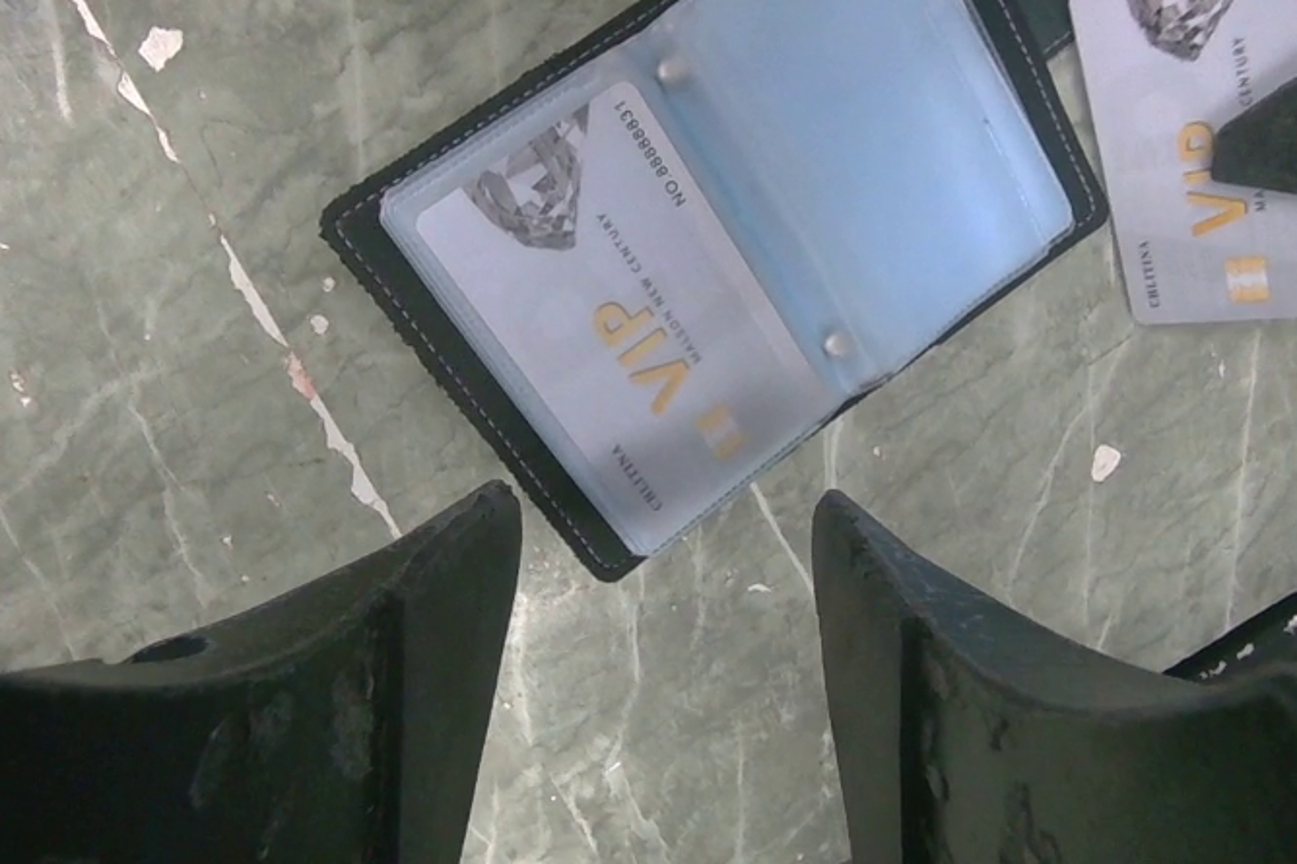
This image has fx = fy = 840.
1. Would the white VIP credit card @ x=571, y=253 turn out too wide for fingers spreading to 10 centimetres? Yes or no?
No
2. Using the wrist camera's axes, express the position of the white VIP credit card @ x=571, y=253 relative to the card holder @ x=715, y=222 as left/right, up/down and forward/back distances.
Left: 3.0 centimetres / down: 0.8 centimetres / back: 0.8 centimetres
